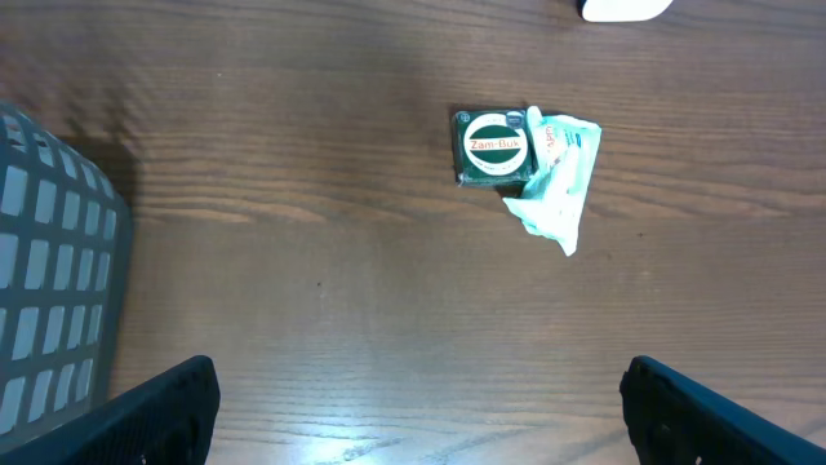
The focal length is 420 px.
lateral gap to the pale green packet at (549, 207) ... right by 4.3 in
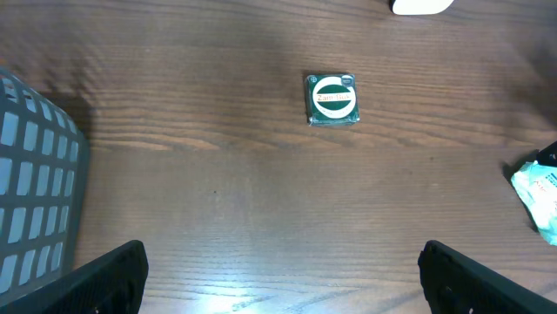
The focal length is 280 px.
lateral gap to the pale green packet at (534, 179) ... right by 13.1 in
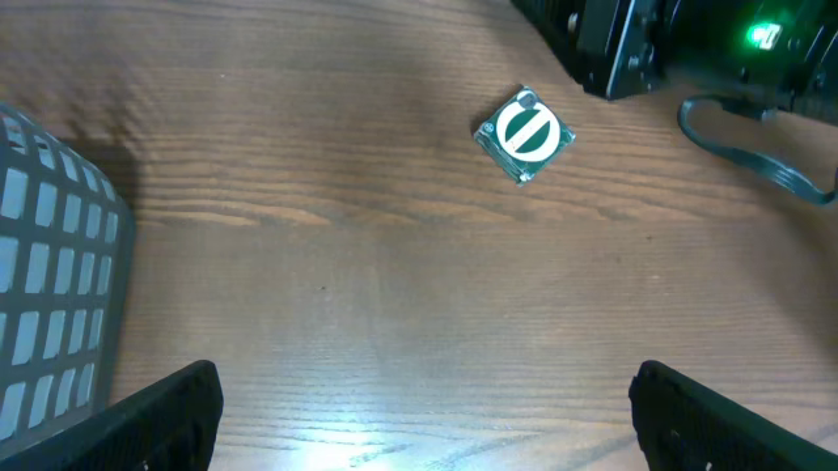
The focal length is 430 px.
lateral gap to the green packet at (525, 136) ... right by 3.5 in
